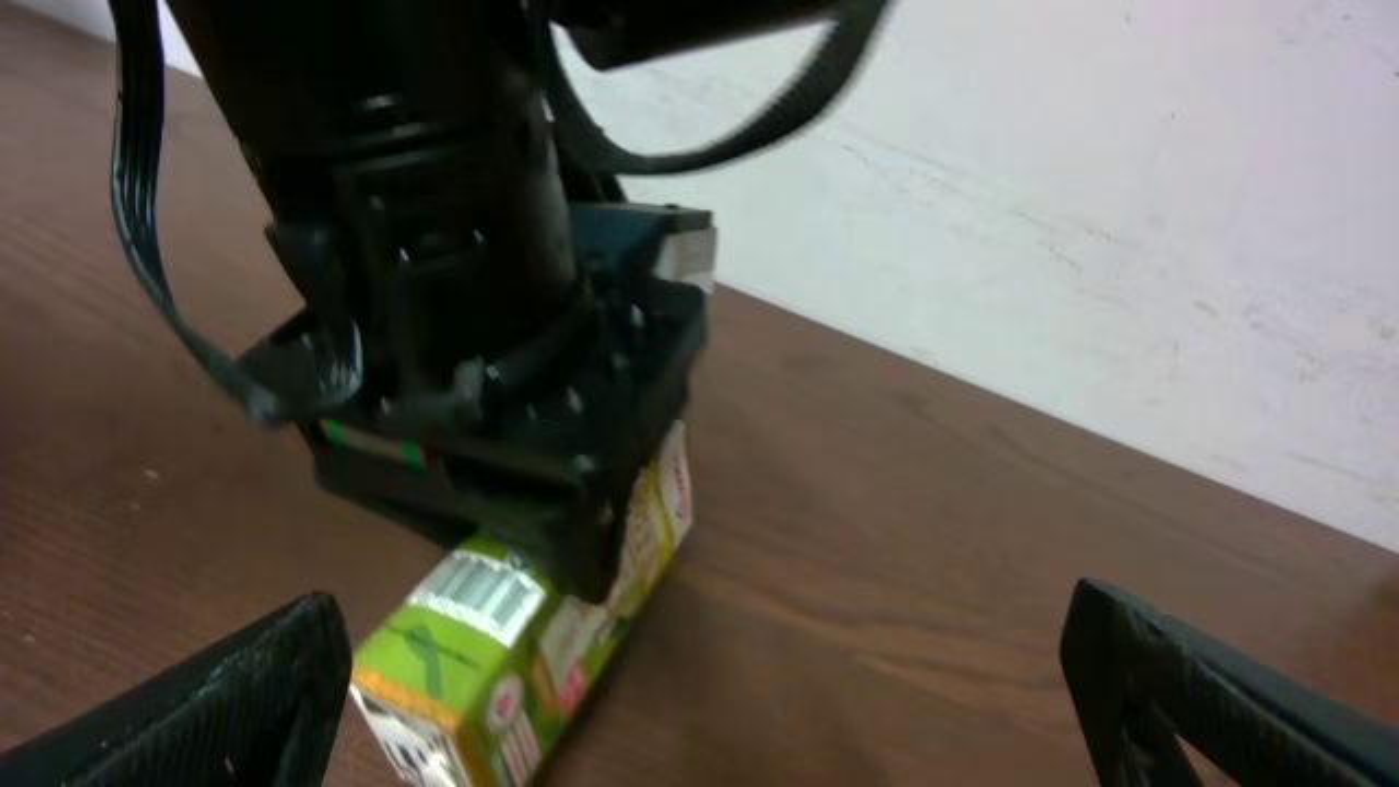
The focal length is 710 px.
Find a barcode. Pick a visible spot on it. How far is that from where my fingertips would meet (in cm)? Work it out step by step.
Where the fingertips would meet: pixel (691, 651), depth ≈ 9.5 cm
Barcode: pixel (497, 611), depth ≈ 17.8 cm
Ahead = object depth − fingertip depth = 17.8 − 9.5 = 8.3 cm
Right of the fingertips ≈ -4.9 cm
Down from the fingertips ≈ 2.1 cm
Distance = √(ahead² + right² + down²) = √(8.3² + (-4.9)² + 2.1²) = 9.9 cm
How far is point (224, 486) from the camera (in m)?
0.29
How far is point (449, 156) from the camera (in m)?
0.12
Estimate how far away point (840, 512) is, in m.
0.41
